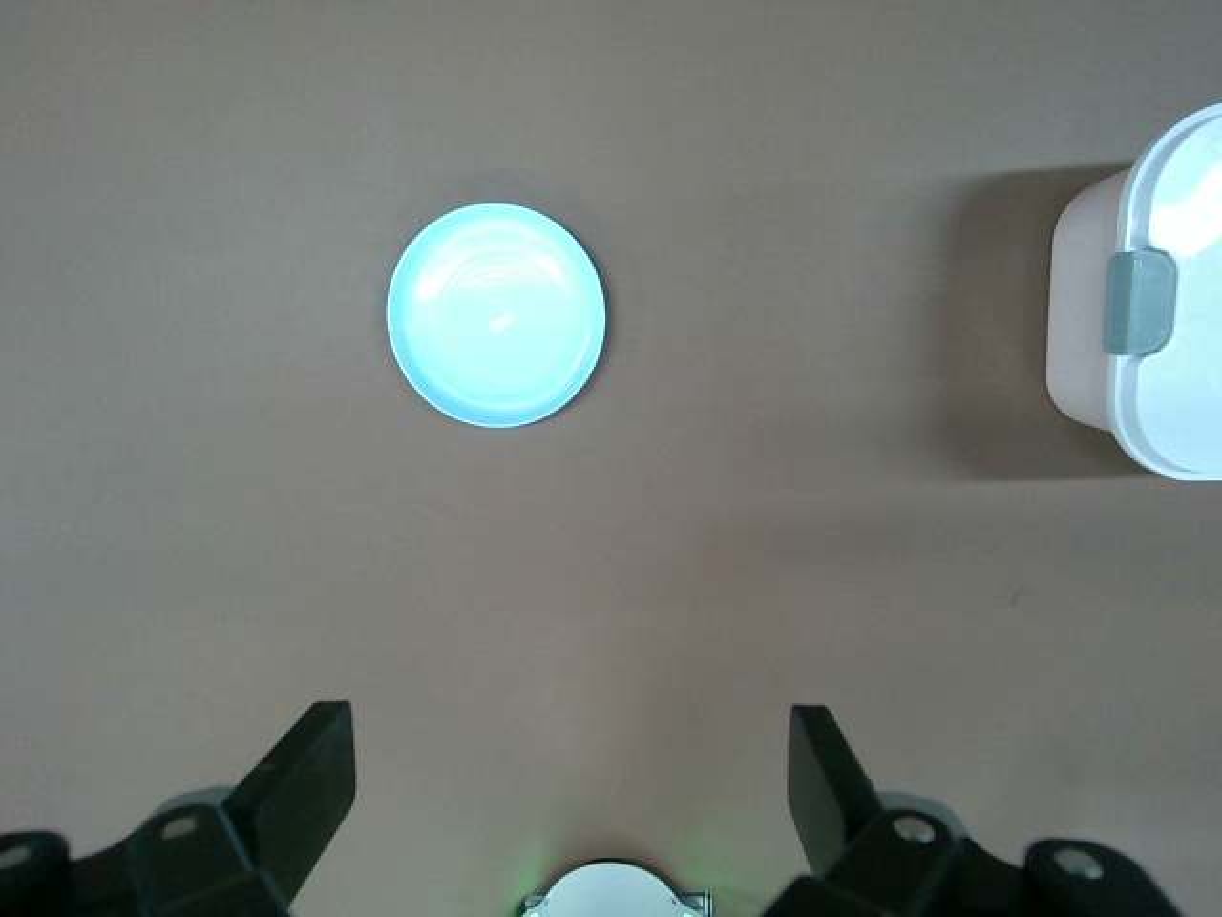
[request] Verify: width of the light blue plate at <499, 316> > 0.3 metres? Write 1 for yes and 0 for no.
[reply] 0
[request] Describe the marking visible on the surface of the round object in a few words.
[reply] faint concentric rings
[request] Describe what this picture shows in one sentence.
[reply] A light blue plate and a white lidded container with a grey clasp sit on a plain greyish-brown surface, with black gripper fingers at the bottom of the view.
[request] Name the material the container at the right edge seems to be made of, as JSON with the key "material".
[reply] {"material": "plastic"}
